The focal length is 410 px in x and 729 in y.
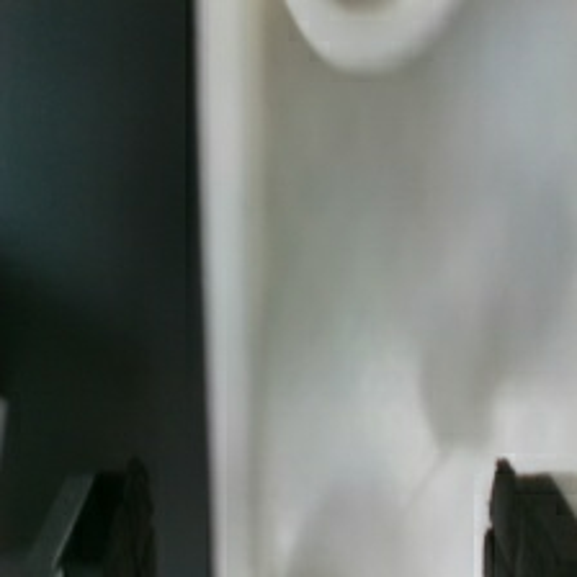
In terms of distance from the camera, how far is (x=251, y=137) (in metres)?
0.095

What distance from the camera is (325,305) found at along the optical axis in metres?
0.101

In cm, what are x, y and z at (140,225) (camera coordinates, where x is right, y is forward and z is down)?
(-3.7, 9.9, -0.8)

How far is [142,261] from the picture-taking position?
10.1cm

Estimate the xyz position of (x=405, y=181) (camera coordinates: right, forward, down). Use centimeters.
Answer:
(2.6, 9.5, -1.4)

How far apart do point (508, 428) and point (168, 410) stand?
3.43 inches

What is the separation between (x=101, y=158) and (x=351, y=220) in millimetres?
60

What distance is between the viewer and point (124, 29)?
9.3 centimetres

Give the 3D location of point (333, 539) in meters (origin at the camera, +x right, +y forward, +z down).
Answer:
(0.011, 0.110, 0.039)

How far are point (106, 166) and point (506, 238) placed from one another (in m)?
0.095

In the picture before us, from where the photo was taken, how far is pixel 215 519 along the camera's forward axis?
110mm

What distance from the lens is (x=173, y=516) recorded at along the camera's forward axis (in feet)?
0.362

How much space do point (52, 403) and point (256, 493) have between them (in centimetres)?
5.5

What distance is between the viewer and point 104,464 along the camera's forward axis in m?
0.109

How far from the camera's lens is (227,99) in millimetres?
94

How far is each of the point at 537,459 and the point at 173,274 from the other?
9.6cm

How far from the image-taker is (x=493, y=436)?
10.4 centimetres
